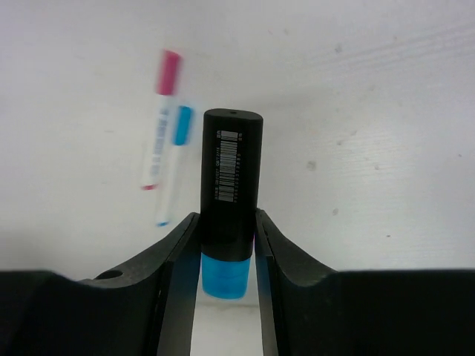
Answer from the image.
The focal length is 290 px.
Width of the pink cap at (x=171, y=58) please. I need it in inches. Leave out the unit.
0.6
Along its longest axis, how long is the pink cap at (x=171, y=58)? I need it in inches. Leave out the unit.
1.3
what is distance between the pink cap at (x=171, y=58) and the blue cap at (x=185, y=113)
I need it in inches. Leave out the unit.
1.6
